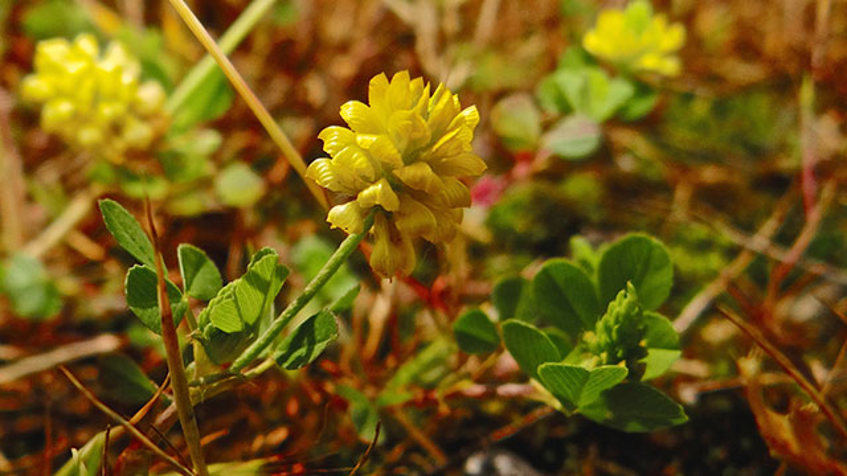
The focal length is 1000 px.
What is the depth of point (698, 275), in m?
0.085
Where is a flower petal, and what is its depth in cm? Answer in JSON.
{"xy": [459, 165], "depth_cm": 5.6}
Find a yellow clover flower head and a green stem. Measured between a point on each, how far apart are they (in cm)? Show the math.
Yellow clover flower head: at (400, 167), depth: about 5.5 cm
Green stem: at (303, 298), depth: about 5.5 cm
Difference across the image: about 0.9 cm
Depth difference = 5.5 - 5.5 = 0.0 cm
Total distance = sqrt(difference across the image^2 + depth difference^2) = sqrt(0.9^2 + 0.0^2) = 0.9 cm
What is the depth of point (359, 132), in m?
0.056
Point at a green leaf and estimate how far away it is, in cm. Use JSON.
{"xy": [635, 409], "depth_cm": 6.0}
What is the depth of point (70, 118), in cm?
8.0
